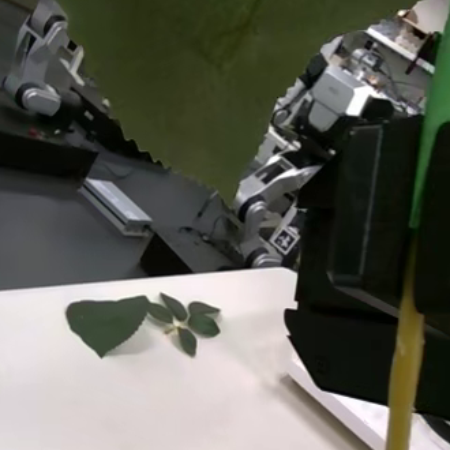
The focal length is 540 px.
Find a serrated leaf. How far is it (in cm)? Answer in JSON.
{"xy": [101, 327], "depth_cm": 56.8}
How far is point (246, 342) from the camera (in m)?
0.76
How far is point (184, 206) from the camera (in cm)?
354.7
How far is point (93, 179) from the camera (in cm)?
284.9
